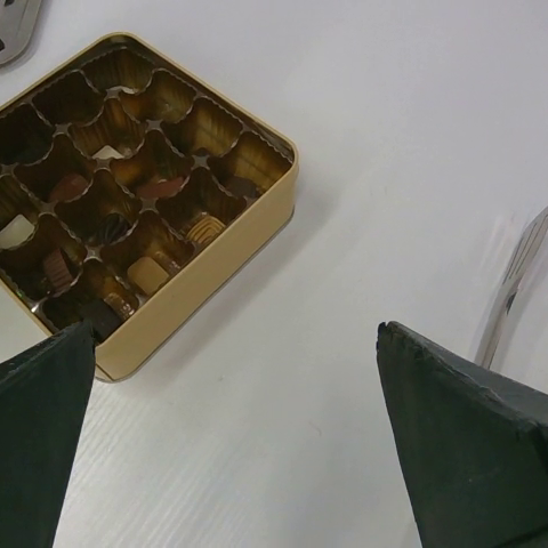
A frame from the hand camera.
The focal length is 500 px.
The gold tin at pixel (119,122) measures 17.8 cm across.
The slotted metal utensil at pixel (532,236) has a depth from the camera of 33.2 cm.
